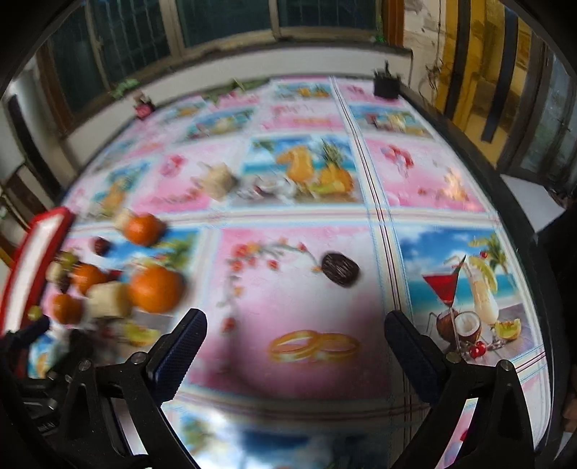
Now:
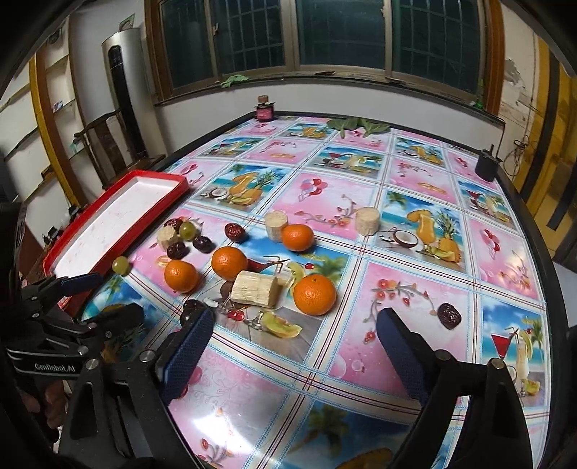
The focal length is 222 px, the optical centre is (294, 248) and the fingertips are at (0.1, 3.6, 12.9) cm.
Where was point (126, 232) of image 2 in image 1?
[33, 280]
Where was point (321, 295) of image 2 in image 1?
[159, 287]
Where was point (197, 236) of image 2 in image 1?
[75, 263]
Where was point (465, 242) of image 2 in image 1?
[359, 166]
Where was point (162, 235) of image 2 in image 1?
[51, 274]
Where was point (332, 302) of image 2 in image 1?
[181, 291]
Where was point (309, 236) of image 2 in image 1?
[151, 223]
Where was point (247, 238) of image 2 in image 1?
[112, 247]
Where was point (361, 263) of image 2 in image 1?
[213, 234]
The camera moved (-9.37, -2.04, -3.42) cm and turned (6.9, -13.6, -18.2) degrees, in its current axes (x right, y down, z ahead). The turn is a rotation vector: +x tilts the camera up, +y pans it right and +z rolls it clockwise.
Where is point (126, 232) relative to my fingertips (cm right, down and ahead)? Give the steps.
In image 1: (33, 280)
Lens distortion: too large to triangulate
Depth ≈ 24.5 cm
Right of the camera ≈ -23.5 cm
Down from the camera ≈ -2.2 cm
From the fingertips = (right, down, depth) - fingertips = (-23.5, -2.2, 24.5) - (0.1, 3.6, 12.9) = (-23.6, -5.8, 11.6) cm
Would closing now pinch that exact spot? no
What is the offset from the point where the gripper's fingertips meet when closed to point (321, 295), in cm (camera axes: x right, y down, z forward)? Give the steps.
In image 1: (159, 287)
Lens distortion: too large to triangulate
Depth ≈ 17.7 cm
Right of the camera = (x - centre x) × depth / focal length = (321 - 294) × 17.7 / 222 = 2.2 cm
Down from the camera = (y - centre y) × depth / focal length = (295 - 248) × 17.7 / 222 = 3.7 cm
From the fingertips = (right, down, depth) - fingertips = (2.2, 3.7, 17.7) - (0.1, 3.6, 12.9) = (2.1, 0.1, 4.8) cm
Would closing now pinch that exact spot? no
